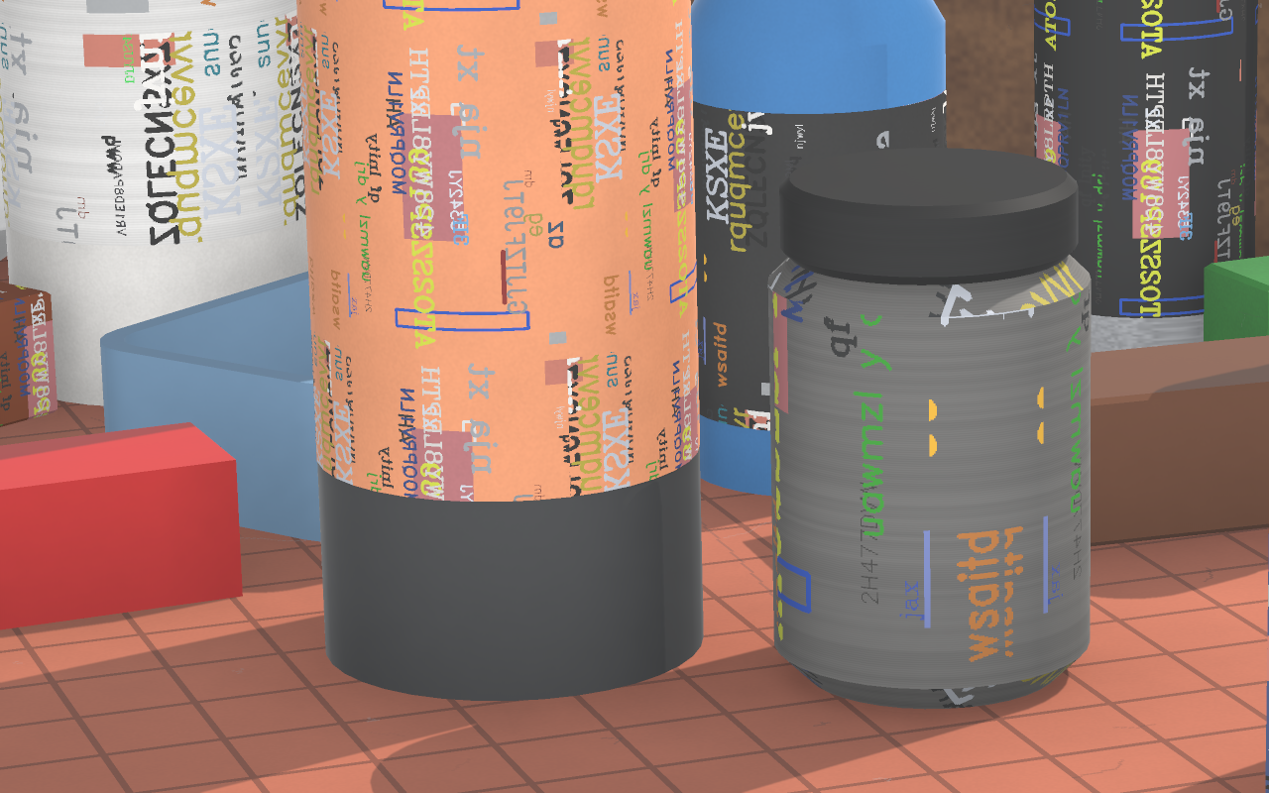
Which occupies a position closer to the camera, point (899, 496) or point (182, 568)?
point (899, 496)

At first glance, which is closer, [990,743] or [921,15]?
[990,743]

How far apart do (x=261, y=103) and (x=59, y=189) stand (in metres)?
0.053

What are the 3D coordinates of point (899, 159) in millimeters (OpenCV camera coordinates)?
(51, -46, 861)

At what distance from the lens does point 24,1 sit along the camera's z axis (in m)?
1.063

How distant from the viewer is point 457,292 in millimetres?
837

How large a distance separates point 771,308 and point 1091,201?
0.803ft

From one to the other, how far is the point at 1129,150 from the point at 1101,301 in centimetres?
3.8

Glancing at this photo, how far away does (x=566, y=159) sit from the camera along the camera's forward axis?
2.733 feet

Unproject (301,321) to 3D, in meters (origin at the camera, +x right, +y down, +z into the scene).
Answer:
(-0.078, -0.018, 1.050)

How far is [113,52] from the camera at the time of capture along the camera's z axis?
1.055 m

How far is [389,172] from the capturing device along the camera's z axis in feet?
2.744

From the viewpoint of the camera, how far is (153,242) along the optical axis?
42.01 inches

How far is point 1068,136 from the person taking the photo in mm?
1075

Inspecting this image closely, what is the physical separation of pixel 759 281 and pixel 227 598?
0.141 metres

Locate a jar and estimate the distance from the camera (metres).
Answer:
(930,426), 0.827 metres

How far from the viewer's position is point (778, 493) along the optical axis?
85.3 cm

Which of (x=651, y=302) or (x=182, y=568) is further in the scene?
(x=182, y=568)
